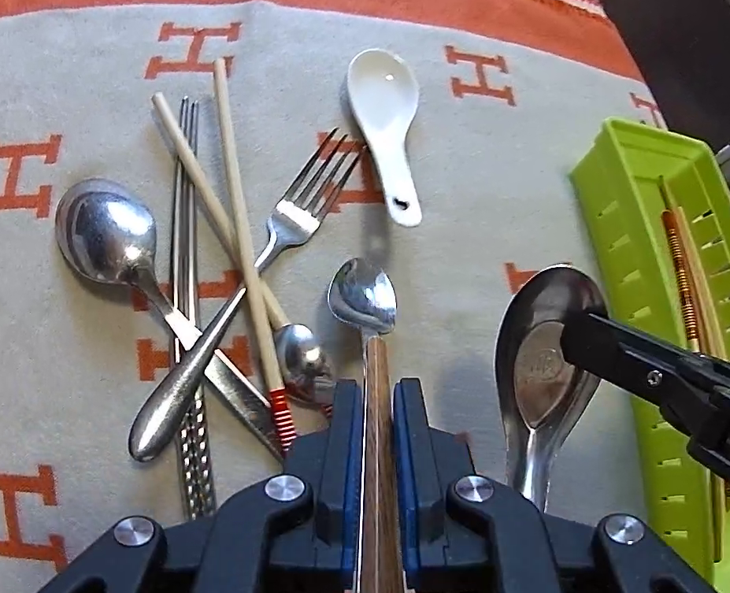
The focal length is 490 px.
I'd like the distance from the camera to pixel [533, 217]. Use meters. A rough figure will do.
0.25 m
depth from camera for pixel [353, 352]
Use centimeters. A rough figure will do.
20 cm
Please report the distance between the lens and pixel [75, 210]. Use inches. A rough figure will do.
7 in
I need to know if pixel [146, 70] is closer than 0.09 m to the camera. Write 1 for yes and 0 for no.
0
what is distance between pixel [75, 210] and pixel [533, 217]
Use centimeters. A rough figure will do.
23 cm
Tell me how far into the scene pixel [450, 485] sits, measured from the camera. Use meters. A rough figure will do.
0.08 m
